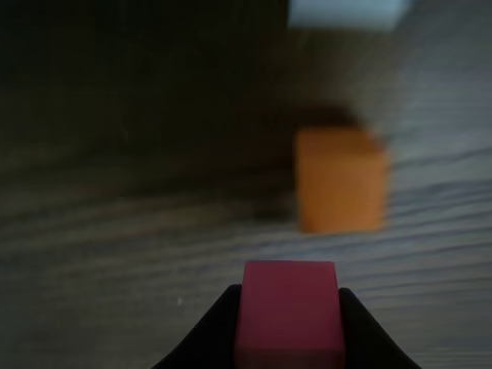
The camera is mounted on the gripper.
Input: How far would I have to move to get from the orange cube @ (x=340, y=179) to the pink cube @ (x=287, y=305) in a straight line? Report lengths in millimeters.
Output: about 38 millimeters
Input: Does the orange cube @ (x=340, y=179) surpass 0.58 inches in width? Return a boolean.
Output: true
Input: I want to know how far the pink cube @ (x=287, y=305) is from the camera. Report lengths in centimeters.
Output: about 8.3 centimeters
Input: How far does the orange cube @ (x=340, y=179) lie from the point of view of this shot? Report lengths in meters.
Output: about 0.096 meters
